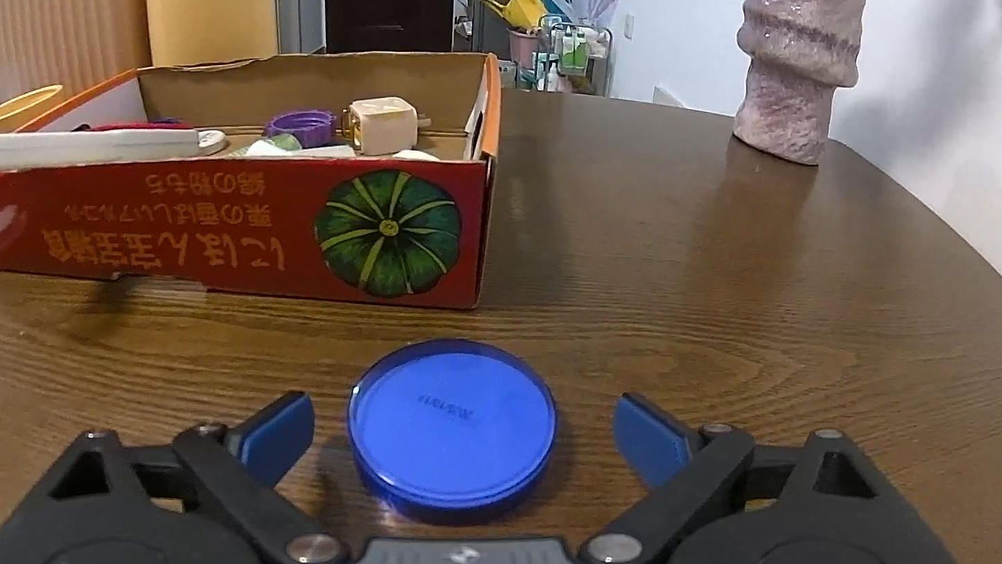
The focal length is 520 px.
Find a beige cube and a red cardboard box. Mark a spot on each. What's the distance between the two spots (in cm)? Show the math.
Beige cube: pixel (383, 123), depth ~ 35.5 cm
Red cardboard box: pixel (224, 234), depth ~ 20.4 cm
Gap across the image ~ 10.2 cm
Depth gap = 35.5 - 20.4 = 15.1 cm
Total distance = sqrt(gap across the image**2 + depth gap**2) = sqrt(10.2**2 + 15.1**2) = 18.2 cm
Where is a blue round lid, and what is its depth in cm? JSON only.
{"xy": [455, 424], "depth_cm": 15.6}
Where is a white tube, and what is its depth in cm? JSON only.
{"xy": [72, 148], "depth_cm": 19.7}
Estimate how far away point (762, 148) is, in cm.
45.2
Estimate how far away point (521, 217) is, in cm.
30.0
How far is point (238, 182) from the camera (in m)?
0.19
